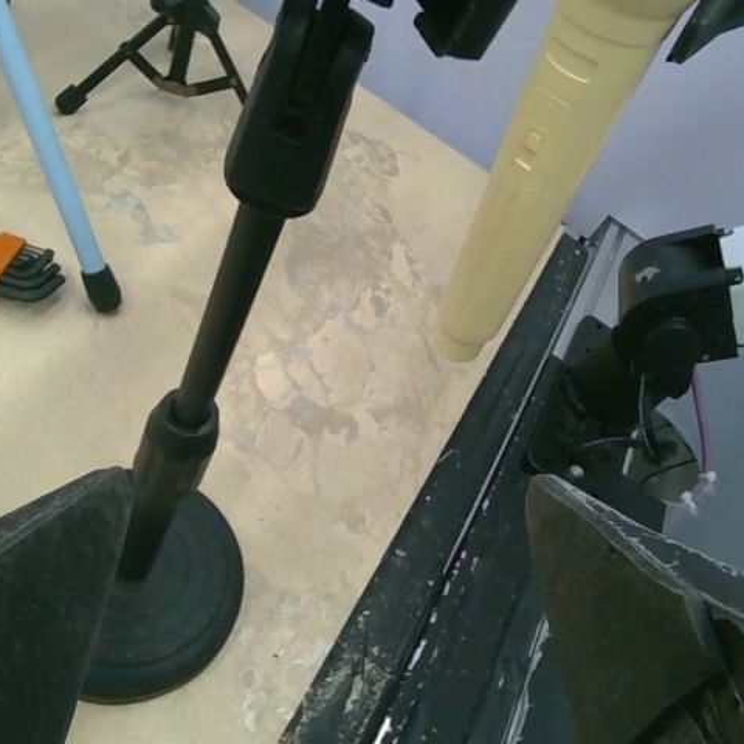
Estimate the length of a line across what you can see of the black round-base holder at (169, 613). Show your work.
Actual span ~ 9.6 cm
Opposite edges: (94, 703), (234, 535)
Span in the image = sqrt((234 - 94)**2 + (703 - 535)**2) = 219 px
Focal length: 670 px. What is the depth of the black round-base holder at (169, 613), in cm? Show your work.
Depth = focal length * actual span / span in the image = 670 * 9.6 / 219 = 29.4 cm
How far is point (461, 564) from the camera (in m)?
0.397
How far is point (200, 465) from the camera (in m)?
0.222
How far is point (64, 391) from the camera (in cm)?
36.6
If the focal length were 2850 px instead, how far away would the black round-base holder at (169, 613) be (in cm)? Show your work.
Depth = focal length * actual span / span in the image = 2850 * 9.6 / 219 = 124.9 cm
